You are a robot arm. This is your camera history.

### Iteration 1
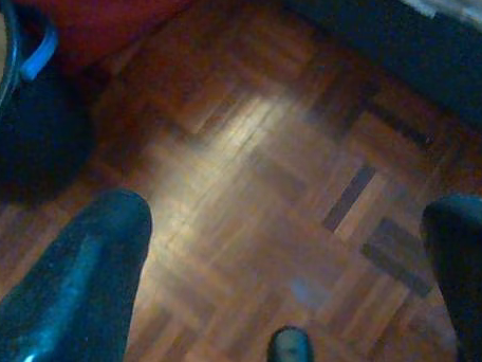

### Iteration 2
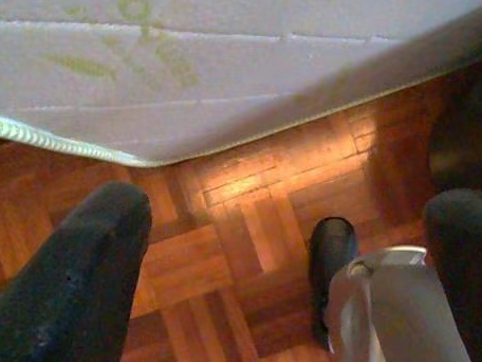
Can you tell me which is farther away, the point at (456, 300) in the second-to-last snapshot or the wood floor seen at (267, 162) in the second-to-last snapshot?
the wood floor seen at (267, 162) in the second-to-last snapshot
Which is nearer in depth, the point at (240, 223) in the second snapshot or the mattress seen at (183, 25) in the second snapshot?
the mattress seen at (183, 25) in the second snapshot
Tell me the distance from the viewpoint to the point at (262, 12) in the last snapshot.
around 22.2 centimeters
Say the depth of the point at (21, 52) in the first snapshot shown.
around 41.4 centimeters
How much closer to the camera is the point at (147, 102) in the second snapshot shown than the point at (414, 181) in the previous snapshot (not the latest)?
34.0 centimeters
